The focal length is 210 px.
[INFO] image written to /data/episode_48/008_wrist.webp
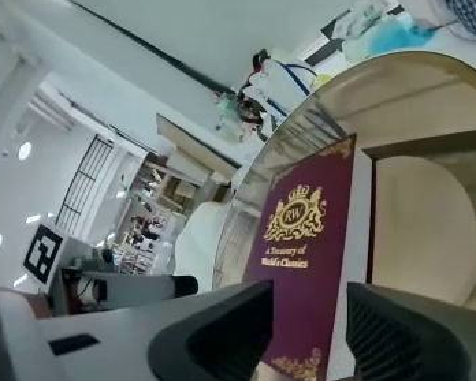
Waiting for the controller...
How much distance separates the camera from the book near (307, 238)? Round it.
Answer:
~18 centimetres
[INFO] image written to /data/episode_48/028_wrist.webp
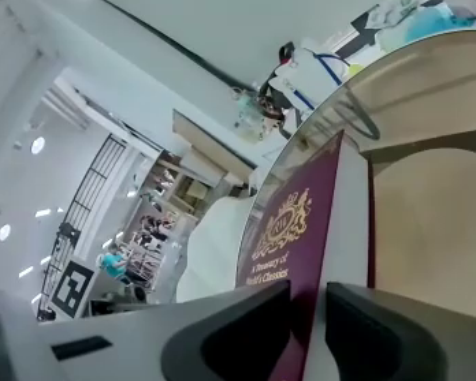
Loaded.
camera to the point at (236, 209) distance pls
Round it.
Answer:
~80 centimetres
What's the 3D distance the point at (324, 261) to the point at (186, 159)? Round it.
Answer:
~266 centimetres
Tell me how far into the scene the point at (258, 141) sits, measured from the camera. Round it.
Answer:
~131 centimetres
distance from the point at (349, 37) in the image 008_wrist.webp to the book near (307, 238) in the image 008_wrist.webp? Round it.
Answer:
~55 centimetres
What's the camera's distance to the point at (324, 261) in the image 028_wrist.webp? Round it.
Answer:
~11 centimetres
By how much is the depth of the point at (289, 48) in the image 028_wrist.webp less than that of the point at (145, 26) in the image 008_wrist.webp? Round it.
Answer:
36 centimetres
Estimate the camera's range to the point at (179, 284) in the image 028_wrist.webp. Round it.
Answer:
~104 centimetres
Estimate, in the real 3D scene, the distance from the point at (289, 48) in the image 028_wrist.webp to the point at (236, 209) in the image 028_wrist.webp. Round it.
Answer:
~68 centimetres
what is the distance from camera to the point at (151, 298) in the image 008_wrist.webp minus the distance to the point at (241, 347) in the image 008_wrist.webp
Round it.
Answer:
~13 centimetres
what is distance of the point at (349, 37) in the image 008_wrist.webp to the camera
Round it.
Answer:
~41 centimetres
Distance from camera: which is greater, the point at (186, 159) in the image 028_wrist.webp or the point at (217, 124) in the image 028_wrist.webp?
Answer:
the point at (186, 159) in the image 028_wrist.webp
